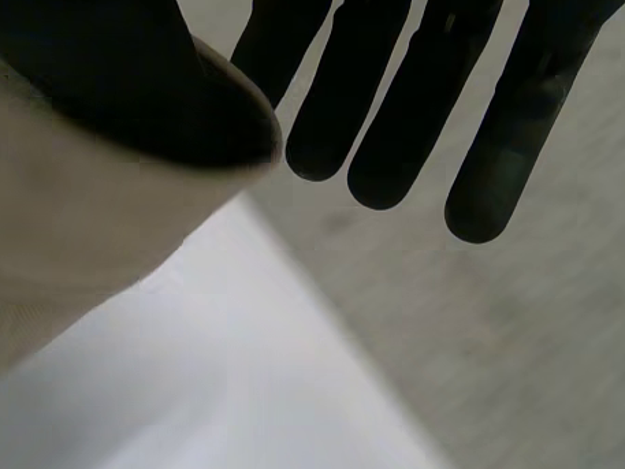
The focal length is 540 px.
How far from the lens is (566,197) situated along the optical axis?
55.4cm

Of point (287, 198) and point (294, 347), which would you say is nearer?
point (294, 347)

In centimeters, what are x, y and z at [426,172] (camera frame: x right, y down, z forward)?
(12.3, -6.7, 58.5)

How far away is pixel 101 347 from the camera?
10.64 inches

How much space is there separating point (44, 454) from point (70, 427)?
0.059 feet

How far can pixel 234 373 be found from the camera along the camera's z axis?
35.7cm

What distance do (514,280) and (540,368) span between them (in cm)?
9.8

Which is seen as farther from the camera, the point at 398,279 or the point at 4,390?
the point at 398,279

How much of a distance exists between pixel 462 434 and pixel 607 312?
0.668 ft

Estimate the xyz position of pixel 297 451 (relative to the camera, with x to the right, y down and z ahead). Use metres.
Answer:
(-0.010, 0.144, 0.359)

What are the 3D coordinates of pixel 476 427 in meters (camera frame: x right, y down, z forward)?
(0.182, 0.214, 0.600)

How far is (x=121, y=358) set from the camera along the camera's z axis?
0.276 metres

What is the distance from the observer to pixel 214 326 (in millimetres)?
378

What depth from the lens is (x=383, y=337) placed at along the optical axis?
0.614 m

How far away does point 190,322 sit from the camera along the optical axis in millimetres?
356

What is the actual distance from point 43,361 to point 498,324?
0.474 metres

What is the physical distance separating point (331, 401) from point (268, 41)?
0.376 m

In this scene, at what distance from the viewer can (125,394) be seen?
26.2 centimetres

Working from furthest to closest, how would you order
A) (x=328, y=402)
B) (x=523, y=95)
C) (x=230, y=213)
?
(x=230, y=213) > (x=328, y=402) > (x=523, y=95)

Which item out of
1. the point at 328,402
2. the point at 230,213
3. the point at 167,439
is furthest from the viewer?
the point at 230,213

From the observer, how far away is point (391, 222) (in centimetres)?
59.9

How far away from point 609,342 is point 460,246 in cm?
18.0

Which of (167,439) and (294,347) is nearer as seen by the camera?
(167,439)
